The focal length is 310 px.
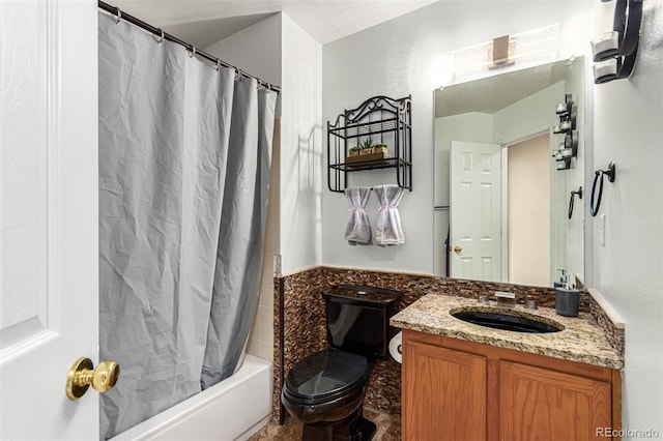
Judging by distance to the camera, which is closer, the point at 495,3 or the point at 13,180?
the point at 13,180

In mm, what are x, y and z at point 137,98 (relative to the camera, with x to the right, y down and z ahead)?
(-805, -505, 1300)

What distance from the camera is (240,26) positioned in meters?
2.12

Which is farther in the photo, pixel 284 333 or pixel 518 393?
pixel 284 333

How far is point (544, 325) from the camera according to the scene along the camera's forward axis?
4.68 ft

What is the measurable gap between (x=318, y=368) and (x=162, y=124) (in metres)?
1.43

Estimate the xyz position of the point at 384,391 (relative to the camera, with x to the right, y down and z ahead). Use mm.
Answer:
(343, 1102, 2016)

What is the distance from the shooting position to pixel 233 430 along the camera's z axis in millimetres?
1687

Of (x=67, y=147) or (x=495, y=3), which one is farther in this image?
(x=495, y=3)

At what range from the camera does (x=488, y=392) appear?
123cm

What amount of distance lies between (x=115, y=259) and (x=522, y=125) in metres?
2.05

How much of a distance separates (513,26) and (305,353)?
231cm

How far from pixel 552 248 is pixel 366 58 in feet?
5.37

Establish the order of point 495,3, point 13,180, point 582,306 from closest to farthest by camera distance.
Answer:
point 13,180 → point 582,306 → point 495,3

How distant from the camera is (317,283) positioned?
2258 millimetres

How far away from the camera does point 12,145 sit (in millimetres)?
446

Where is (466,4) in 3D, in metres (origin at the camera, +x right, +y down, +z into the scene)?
(0.78, -1.24, 1.80)

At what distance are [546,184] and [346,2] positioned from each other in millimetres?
1543

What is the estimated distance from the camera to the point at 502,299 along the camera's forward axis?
5.25 ft

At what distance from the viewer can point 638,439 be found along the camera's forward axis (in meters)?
0.85

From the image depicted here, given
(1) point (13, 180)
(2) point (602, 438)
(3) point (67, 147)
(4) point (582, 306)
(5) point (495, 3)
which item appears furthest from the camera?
(5) point (495, 3)

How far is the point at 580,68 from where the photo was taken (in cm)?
152

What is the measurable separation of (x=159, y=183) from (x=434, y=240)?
1.51 meters
